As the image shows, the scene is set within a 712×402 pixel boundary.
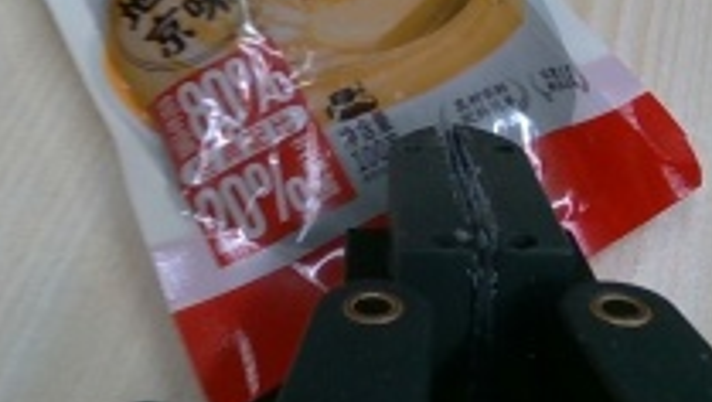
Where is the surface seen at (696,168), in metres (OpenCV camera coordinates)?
(0.061, -0.006, 0.130)

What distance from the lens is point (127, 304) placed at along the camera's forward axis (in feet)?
0.378

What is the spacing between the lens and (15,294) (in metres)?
0.114

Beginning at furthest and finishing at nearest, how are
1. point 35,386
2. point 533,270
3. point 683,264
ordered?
point 683,264 → point 35,386 → point 533,270

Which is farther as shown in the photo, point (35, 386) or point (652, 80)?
point (652, 80)

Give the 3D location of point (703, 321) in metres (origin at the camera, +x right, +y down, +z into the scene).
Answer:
(0.060, 0.021, 0.126)

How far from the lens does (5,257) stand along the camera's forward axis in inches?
4.56

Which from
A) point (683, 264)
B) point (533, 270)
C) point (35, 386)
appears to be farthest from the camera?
point (683, 264)

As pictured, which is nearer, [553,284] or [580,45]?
[553,284]

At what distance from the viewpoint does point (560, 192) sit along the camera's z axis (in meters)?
0.120

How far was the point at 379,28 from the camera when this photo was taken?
12.0 cm

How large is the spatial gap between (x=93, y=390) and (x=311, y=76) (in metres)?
0.056

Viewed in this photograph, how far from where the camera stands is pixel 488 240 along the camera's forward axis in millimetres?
78

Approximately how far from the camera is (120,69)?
0.397 feet

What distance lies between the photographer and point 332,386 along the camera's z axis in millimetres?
61

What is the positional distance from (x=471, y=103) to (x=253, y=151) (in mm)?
36

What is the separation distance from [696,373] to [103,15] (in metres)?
0.105

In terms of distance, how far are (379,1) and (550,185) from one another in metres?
0.042

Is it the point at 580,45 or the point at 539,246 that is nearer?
the point at 539,246

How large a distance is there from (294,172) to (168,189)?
0.020m

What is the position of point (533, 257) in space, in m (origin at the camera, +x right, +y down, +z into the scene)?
(0.018, 0.006, 0.076)

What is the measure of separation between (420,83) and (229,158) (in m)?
0.032

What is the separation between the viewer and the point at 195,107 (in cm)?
11.6
